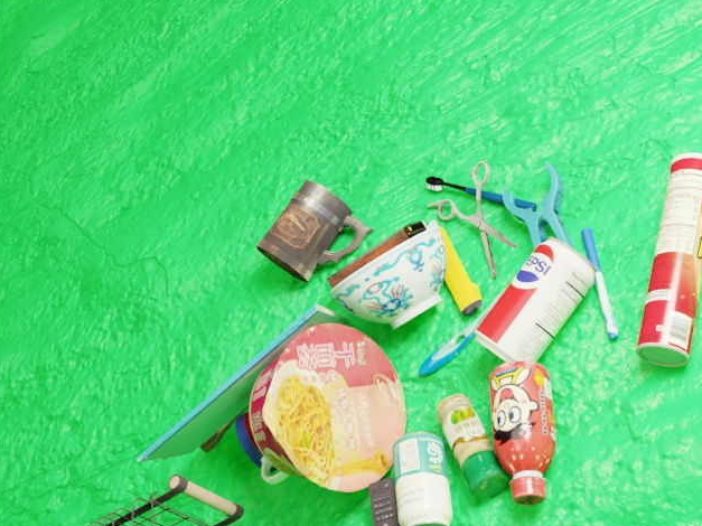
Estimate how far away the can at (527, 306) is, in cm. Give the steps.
Edge pixels: (575, 251), (497, 356)
True span across the line of sight: about 13.6 cm
Apparent span = sqrt((575 - 497)^2 + (356 - 251)^2) = 131 px
Focal length: about 1030 px
Depth = focal length * true span / apparent span = 1030 * 13.6 / 131 = 106.9 cm
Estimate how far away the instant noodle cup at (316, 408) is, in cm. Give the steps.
Edge pixels: (326, 323), (326, 488)
True span across the line of sight: about 17.8 cm
Apparent span = 488 - 323 = 165 px
Depth = focal length * true span / apparent span = 1030 * 17.8 / 165 = 111.1 cm
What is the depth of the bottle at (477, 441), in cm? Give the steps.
Edge pixels: (447, 396), (496, 495)
True span across the line of sight: about 11.2 cm
Apparent span = sqrt((496 - 447)^2 + (495 - 396)^2) = 110 px
Depth = focal length * true span / apparent span = 1030 * 11.2 / 110 = 104.9 cm
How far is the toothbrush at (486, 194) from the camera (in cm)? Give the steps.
Edge pixels: (425, 180), (537, 208)
True span across the line of sight: about 13.8 cm
Apparent span = sqrt((537 - 425)^2 + (208 - 180)^2) = 115 px
Depth = focal length * true span / apparent span = 1030 * 13.8 / 115 = 123.6 cm
